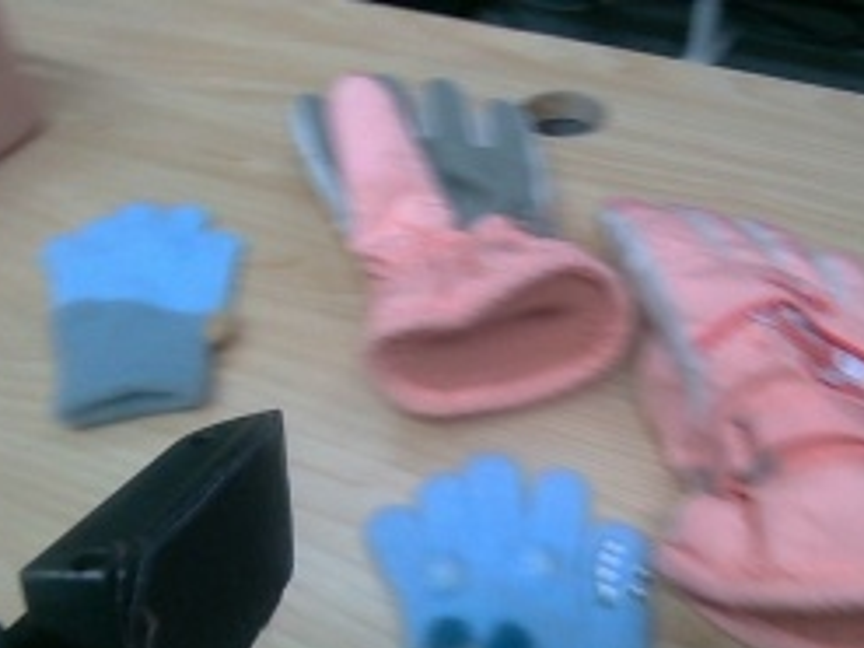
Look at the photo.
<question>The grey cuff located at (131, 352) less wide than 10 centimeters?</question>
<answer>yes</answer>
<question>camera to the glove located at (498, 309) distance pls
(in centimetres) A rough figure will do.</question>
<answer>26 centimeters</answer>
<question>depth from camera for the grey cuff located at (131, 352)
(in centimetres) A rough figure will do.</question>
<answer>29 centimeters</answer>
